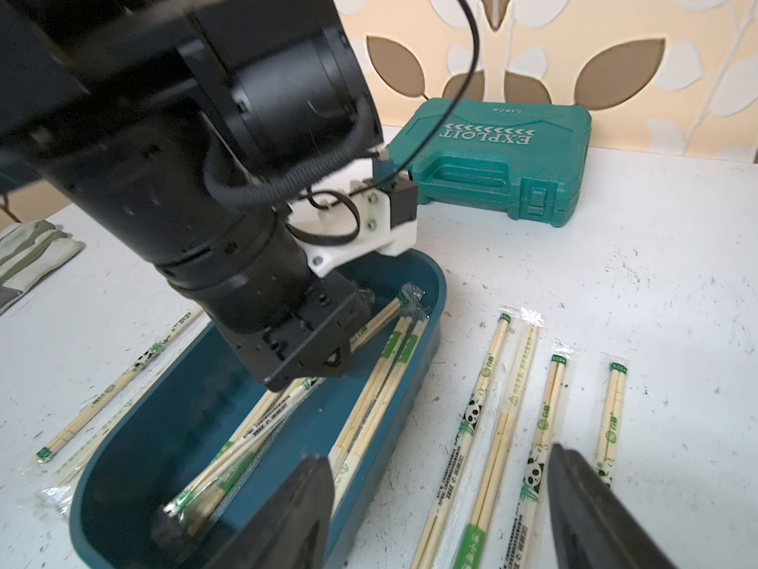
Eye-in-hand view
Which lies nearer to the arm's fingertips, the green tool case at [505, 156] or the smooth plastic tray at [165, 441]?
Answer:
smooth plastic tray
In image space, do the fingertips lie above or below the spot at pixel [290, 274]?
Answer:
below
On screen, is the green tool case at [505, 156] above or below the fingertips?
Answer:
above
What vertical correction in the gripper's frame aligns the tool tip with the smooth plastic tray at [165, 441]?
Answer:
down 12.8 cm
